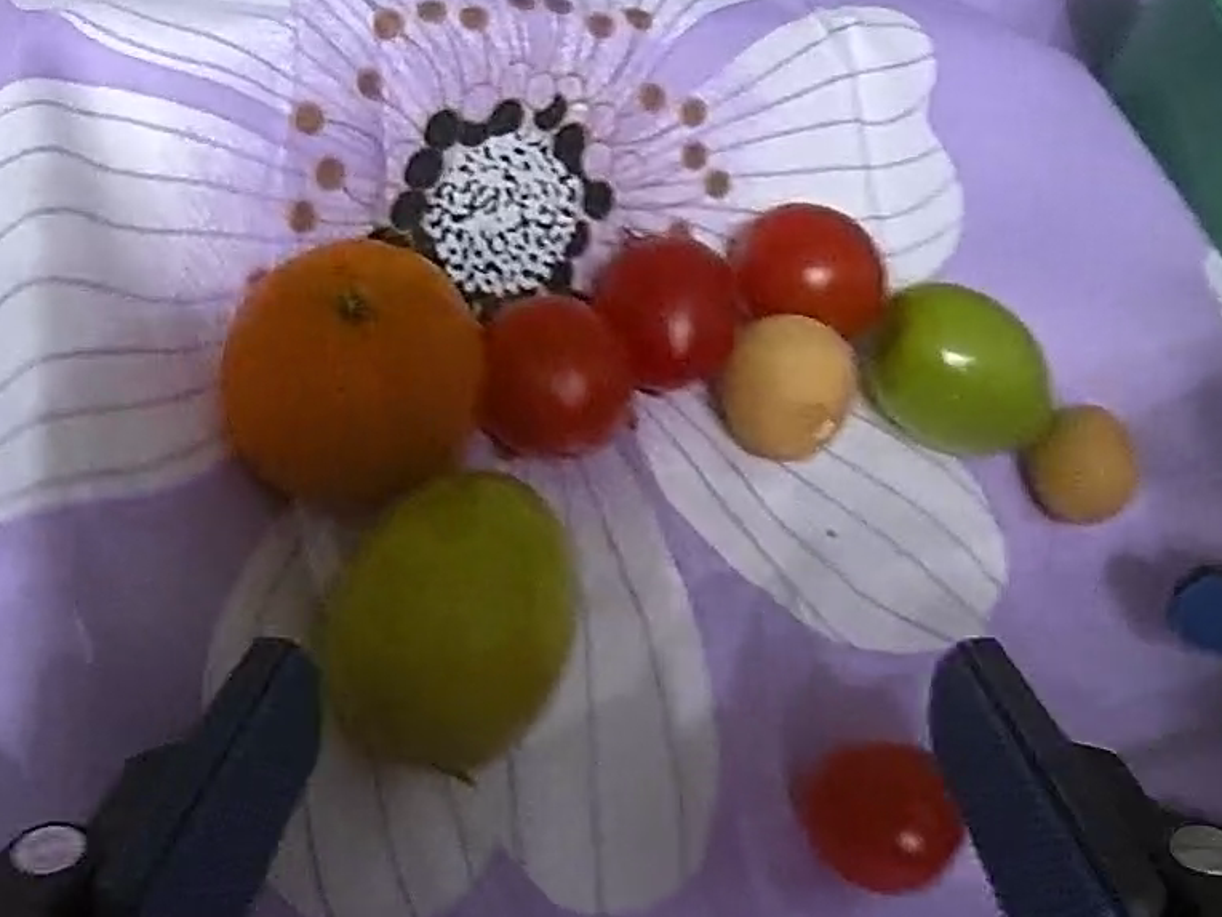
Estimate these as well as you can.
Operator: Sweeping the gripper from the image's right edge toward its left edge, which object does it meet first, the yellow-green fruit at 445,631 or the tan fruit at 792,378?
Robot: the tan fruit
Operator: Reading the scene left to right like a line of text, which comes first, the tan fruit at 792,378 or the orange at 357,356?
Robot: the orange
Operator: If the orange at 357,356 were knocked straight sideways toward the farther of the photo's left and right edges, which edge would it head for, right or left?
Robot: right
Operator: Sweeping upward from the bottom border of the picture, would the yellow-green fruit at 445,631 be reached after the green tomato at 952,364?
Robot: no
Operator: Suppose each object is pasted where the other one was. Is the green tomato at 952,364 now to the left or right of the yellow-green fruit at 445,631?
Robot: left
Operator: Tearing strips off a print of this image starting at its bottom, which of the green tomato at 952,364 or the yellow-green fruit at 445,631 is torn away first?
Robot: the yellow-green fruit
